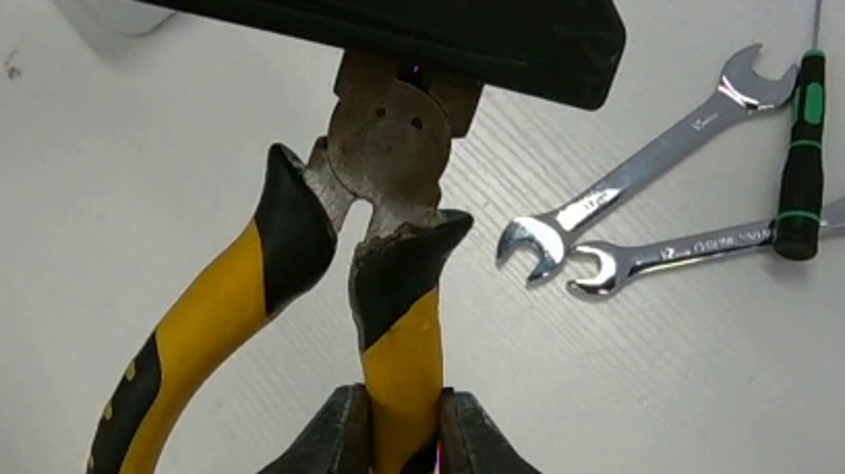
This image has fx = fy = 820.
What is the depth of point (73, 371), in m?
0.364
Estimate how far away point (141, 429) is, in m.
0.136
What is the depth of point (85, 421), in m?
0.356
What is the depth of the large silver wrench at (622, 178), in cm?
36.8
